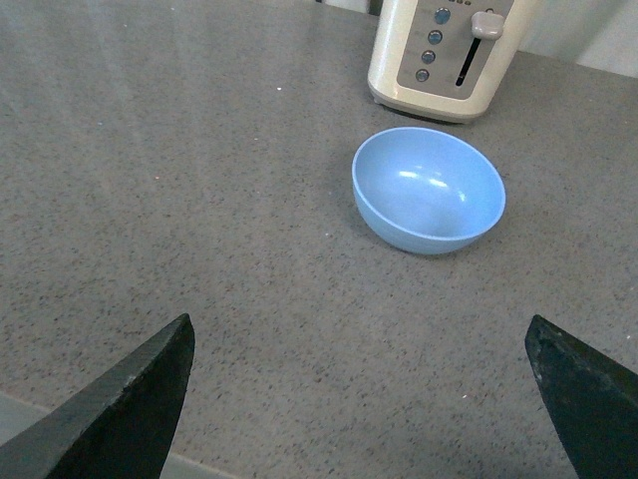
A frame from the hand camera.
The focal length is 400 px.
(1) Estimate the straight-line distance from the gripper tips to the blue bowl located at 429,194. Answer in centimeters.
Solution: 31.2
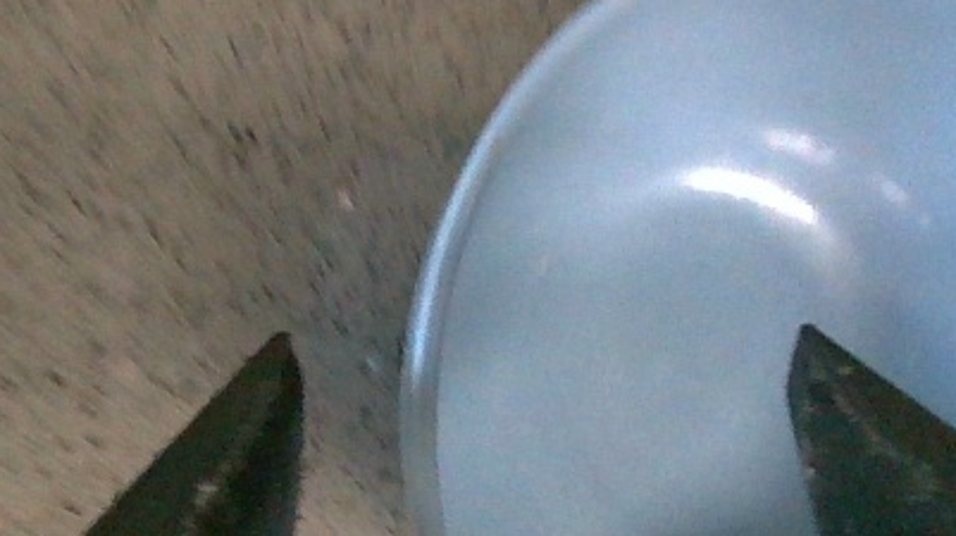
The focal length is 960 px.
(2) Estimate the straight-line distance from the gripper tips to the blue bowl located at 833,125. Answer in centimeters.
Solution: 10.8
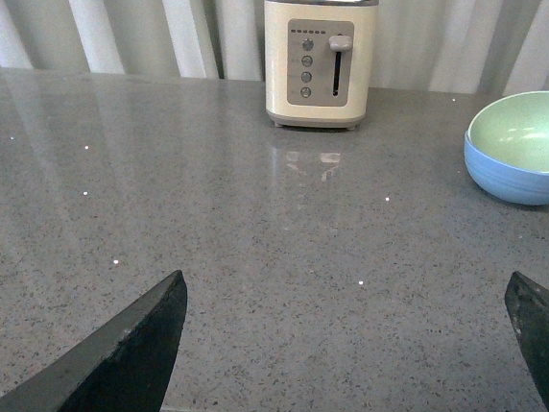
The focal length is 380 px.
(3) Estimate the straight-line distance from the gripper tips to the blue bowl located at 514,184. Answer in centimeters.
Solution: 34.3
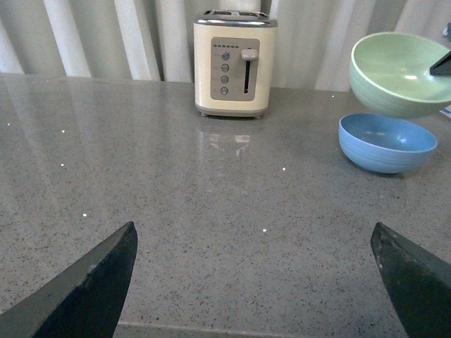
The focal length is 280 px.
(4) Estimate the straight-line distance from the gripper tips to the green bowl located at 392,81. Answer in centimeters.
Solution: 41.4
